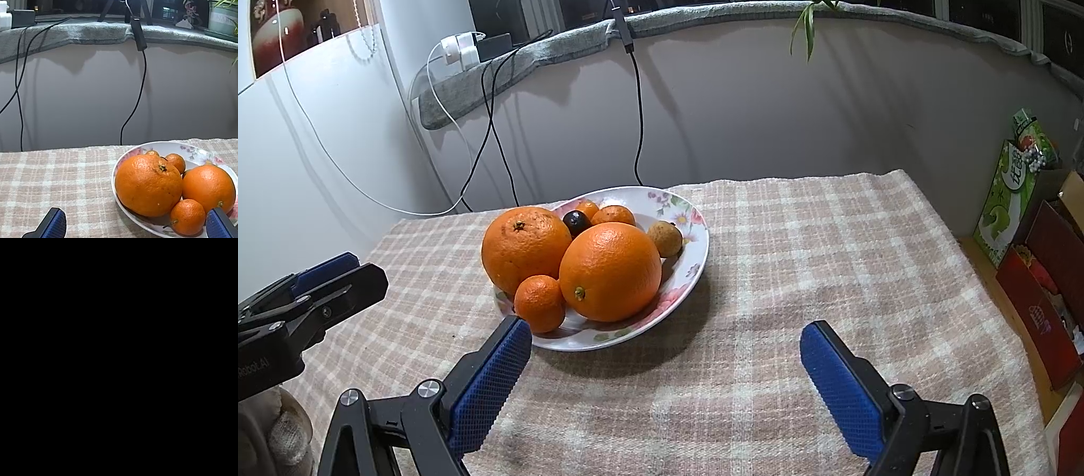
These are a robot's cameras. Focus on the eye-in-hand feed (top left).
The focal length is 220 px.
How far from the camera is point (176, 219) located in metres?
0.193

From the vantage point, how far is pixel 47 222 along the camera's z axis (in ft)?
0.299

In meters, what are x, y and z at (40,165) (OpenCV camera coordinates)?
(-0.124, 0.069, 0.324)

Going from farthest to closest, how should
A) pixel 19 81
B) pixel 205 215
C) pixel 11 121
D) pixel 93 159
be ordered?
pixel 11 121, pixel 19 81, pixel 93 159, pixel 205 215

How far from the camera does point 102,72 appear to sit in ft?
1.574

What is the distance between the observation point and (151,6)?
1.116 metres

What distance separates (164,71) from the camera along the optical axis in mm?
502

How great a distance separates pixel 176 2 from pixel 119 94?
918mm

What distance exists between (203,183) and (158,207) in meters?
0.057

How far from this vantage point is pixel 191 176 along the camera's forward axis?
9.19 inches

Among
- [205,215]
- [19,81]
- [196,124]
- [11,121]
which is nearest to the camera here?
[205,215]

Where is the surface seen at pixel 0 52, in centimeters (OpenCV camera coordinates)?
(-25.6, -15.0, 40.9)

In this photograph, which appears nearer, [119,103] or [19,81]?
[19,81]

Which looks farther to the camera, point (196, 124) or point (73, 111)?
point (196, 124)

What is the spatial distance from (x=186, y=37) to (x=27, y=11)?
0.369m

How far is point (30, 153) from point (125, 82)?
0.868ft

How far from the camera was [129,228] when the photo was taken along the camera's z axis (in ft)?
0.768

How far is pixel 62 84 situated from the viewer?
47.7 centimetres

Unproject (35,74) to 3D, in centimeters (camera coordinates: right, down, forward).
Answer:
(-18.4, -10.2, 45.6)

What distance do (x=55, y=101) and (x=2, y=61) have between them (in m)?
0.158

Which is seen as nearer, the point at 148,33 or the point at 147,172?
the point at 147,172

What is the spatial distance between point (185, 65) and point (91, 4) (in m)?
0.880

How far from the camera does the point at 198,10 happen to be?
42.73 inches
